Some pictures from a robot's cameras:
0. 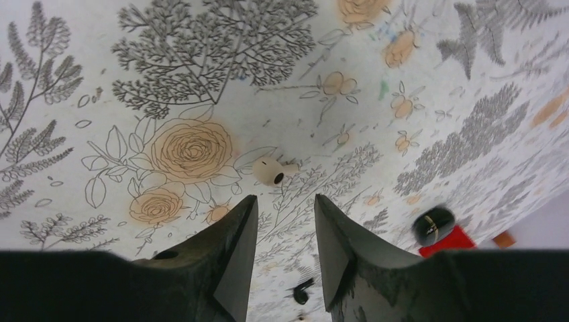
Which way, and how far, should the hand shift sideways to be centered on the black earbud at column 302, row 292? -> 0.017 metres to the right
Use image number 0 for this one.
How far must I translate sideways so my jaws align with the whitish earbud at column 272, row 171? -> 0.008 metres to the left
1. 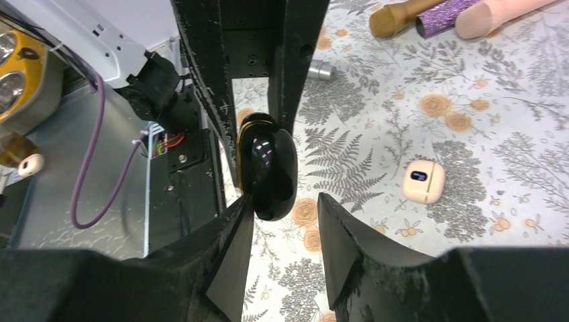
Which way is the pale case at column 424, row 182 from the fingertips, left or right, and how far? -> 0.162 metres to the right
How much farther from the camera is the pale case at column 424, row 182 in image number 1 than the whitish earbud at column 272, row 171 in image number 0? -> 0.167 metres
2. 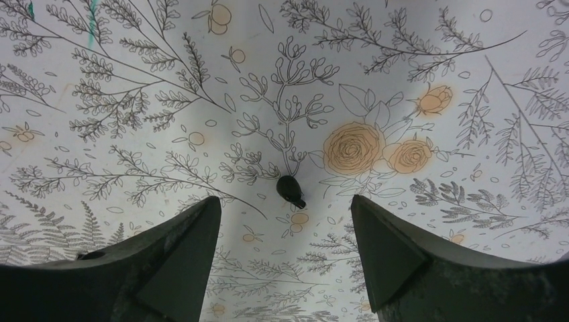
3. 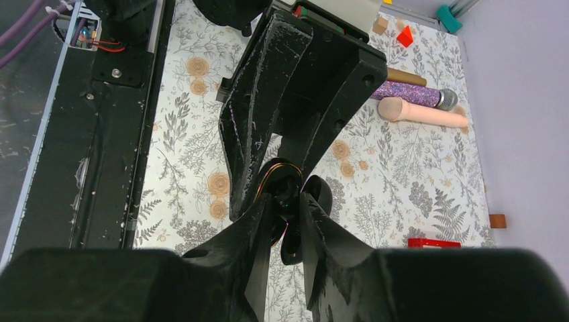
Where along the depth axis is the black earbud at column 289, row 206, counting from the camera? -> approx. 0.156 metres
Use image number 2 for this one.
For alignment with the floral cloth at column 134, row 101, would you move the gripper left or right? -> left
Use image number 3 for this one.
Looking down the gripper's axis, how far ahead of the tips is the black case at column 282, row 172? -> approx. 0.019 metres
